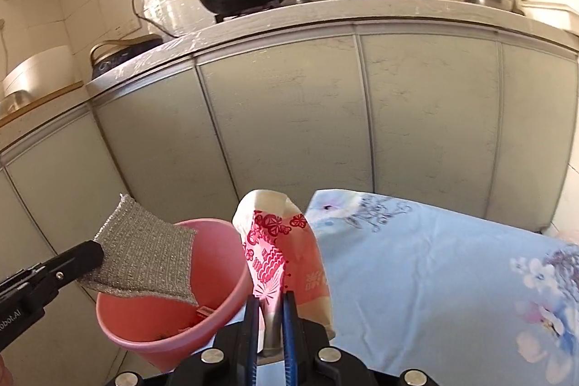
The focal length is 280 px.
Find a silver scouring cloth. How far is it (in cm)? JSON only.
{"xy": [147, 254], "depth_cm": 20.2}
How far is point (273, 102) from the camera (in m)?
0.643
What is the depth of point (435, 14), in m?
0.413
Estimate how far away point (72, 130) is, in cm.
62.7
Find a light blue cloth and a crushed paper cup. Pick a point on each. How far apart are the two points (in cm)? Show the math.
Light blue cloth: at (453, 295), depth ≈ 22.5 cm
Crushed paper cup: at (279, 242), depth ≈ 12.9 cm
Difference across the image ≈ 18.5 cm
Depth difference = 22.5 - 12.9 = 9.6 cm
Straight-line distance = √(difference across the image² + depth difference²) = √(18.5² + 9.6²) = 20.8 cm
